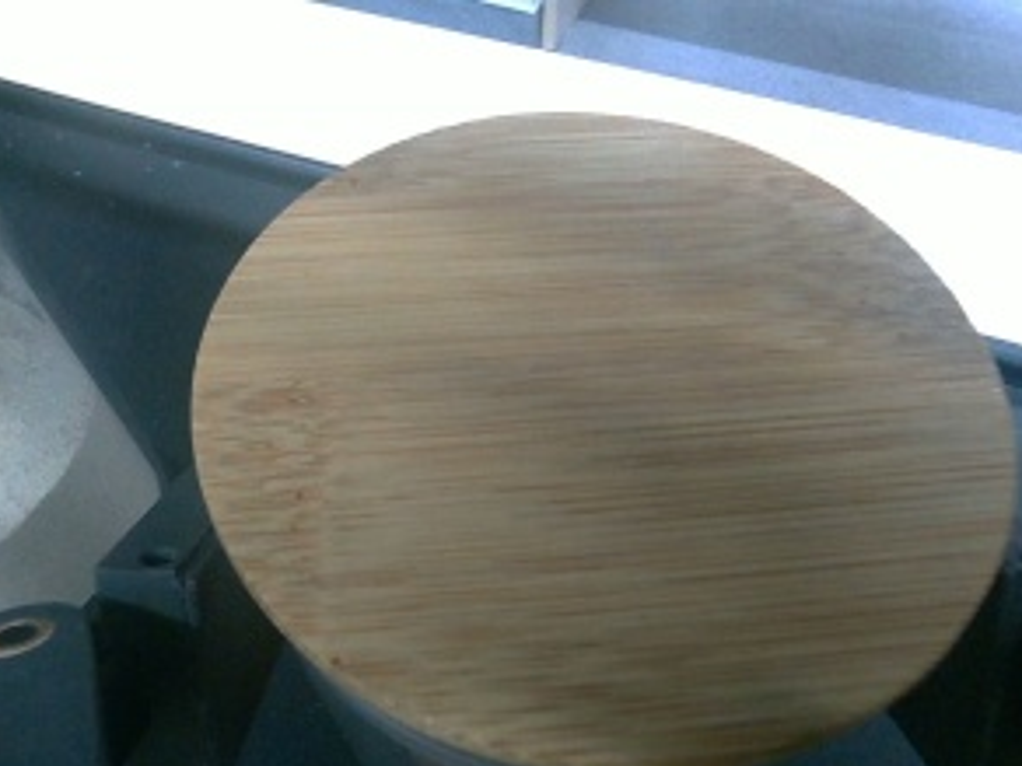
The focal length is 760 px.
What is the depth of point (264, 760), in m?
0.13
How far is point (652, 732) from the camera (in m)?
0.04
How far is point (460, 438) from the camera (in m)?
0.05
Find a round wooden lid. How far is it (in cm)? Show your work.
Location: (603, 428)
Edge pixels: (193, 407), (1012, 488)
Apparent size = sqrt((1012 - 193)**2 + (488 - 407)**2) = 823 px
Actual size ~ 5.4 cm
Depth = focal length * actual size / apparent size = 760 * 5.4 / 823 = 5.0 cm
